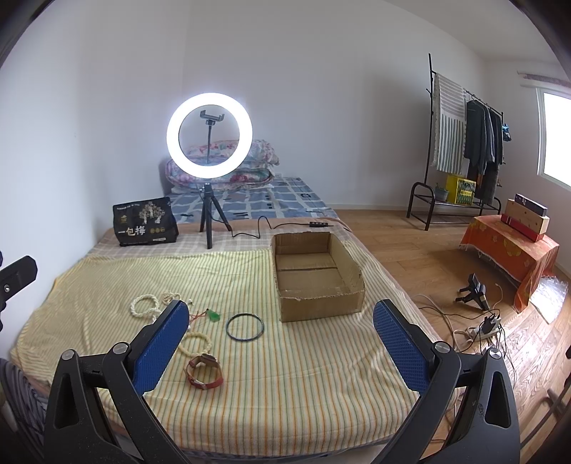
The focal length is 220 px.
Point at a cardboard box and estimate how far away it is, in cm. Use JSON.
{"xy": [320, 281], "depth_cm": 48.7}
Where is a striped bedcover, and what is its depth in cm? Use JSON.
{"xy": [318, 387], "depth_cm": 25.9}
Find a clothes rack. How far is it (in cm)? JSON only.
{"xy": [413, 190], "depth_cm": 176.0}
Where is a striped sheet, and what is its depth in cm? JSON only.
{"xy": [445, 116], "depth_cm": 129.9}
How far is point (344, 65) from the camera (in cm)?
142.8
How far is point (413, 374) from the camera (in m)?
0.06
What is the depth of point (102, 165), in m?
0.63
